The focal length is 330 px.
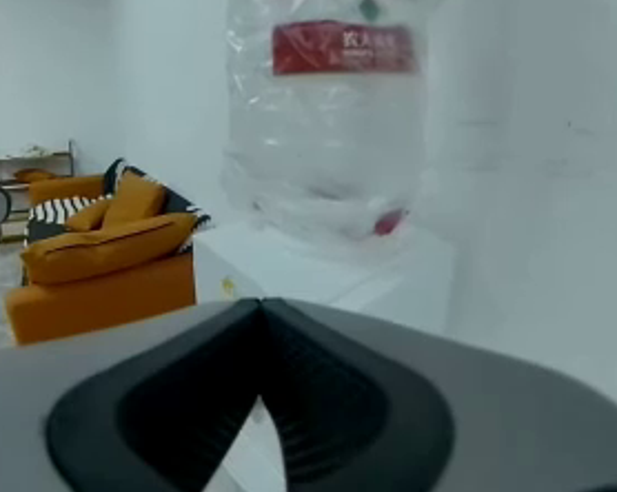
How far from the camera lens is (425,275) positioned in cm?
44.0

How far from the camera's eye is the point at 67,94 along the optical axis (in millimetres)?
2206

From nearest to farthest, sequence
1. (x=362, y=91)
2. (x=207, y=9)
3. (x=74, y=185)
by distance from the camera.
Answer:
(x=362, y=91), (x=207, y=9), (x=74, y=185)

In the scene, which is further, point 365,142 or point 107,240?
point 107,240

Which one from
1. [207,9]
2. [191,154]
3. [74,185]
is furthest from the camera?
[74,185]

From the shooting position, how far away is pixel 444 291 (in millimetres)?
505

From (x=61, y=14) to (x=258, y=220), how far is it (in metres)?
3.099

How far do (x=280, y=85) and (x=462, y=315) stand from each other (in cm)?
43.3

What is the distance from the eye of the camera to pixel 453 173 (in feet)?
1.527

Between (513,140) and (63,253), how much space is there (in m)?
1.011

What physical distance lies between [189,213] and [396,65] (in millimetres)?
898

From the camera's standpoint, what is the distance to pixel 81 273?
0.840 meters

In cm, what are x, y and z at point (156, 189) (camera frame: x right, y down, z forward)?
(-62.7, -21.1, 129.2)

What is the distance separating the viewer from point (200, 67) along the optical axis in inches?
37.13

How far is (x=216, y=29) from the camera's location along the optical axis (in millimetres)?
823

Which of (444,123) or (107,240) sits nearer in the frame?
(444,123)

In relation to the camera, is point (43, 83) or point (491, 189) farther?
point (43, 83)

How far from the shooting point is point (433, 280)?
463 mm

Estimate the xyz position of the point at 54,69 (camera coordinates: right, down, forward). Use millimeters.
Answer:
(-2168, -1372, 2066)

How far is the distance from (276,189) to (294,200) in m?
0.026

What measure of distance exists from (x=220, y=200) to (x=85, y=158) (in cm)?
226.8

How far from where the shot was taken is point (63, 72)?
211.8cm

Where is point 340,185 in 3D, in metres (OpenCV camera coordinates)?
(0.036, -0.066, 0.371)
